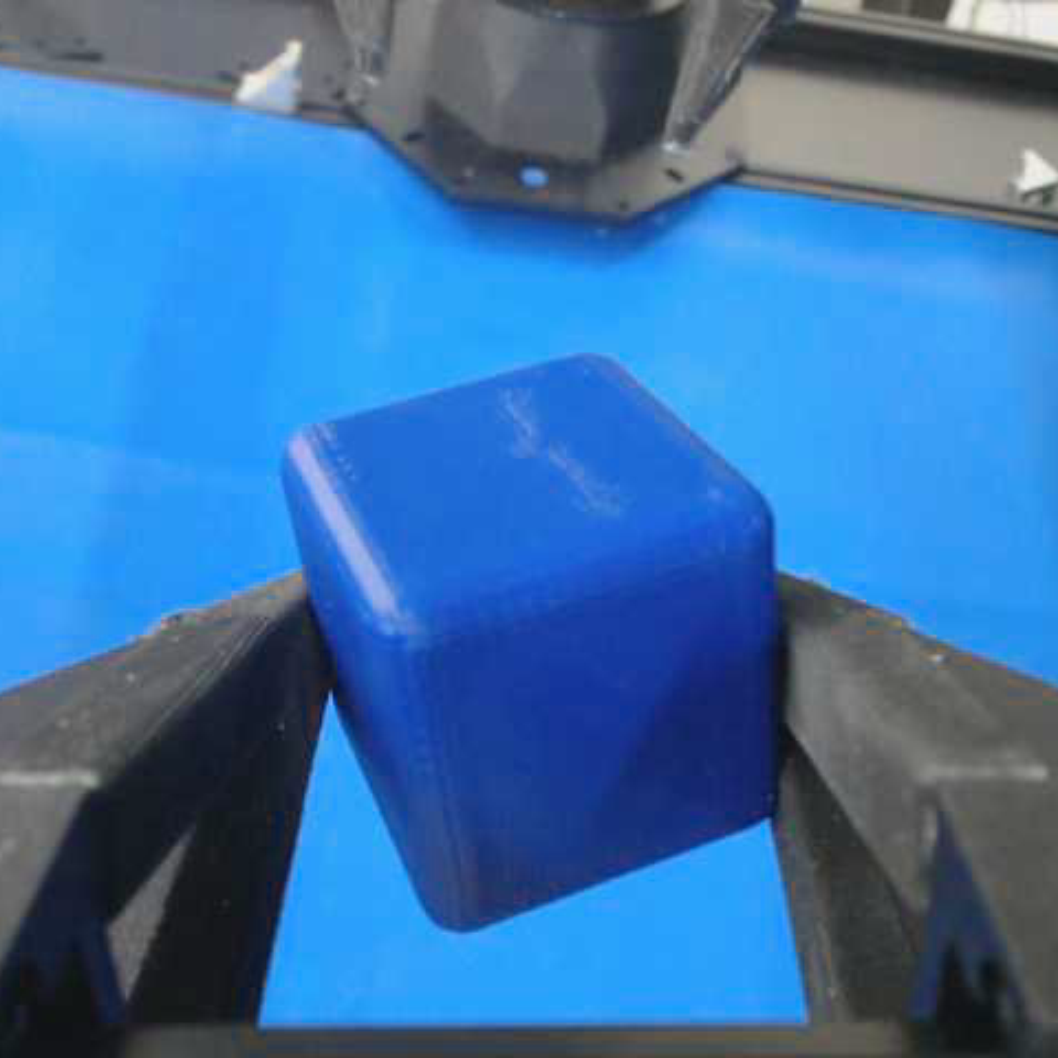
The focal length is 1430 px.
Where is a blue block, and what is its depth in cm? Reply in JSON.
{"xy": [538, 629], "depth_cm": 12.0}
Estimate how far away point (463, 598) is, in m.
0.12
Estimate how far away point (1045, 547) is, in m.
0.60
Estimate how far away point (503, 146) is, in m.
0.69
